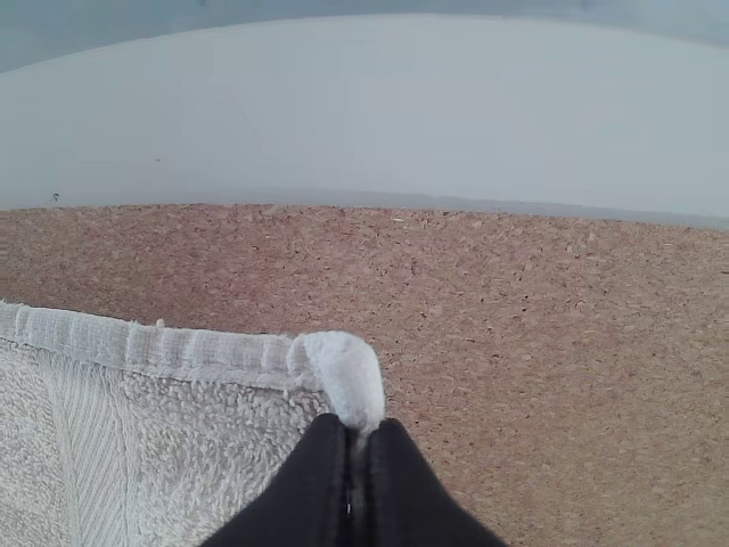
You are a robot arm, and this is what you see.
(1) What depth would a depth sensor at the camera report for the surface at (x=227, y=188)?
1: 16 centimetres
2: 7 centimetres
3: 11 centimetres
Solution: 1
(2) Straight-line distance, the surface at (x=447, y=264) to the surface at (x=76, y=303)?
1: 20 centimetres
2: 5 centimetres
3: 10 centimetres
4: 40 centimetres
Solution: 3
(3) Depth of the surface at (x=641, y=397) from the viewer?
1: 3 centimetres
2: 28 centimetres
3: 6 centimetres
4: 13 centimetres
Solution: 4
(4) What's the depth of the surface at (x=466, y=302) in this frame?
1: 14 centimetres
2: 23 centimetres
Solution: 1
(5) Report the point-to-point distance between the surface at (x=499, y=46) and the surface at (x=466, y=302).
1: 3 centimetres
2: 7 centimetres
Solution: 2
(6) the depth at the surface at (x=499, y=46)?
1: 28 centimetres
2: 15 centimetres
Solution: 2
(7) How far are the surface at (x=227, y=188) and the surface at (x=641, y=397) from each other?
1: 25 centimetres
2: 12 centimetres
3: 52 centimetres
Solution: 2
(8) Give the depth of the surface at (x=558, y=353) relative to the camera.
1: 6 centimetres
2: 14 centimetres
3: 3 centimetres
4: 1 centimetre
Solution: 2
